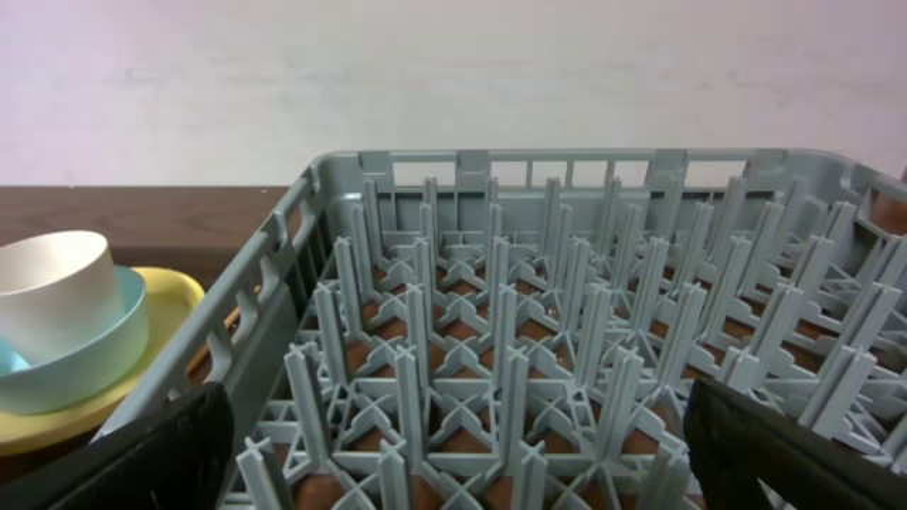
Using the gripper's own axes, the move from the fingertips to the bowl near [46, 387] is 248 mm left, 120 mm down and 146 mm forward.
